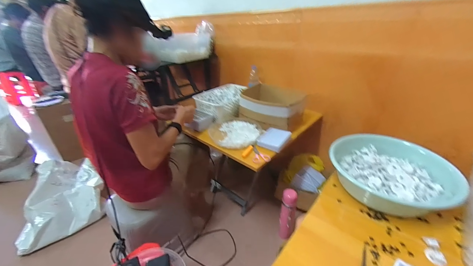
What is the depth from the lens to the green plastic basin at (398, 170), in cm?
61.4
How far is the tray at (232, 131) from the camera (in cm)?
91.4
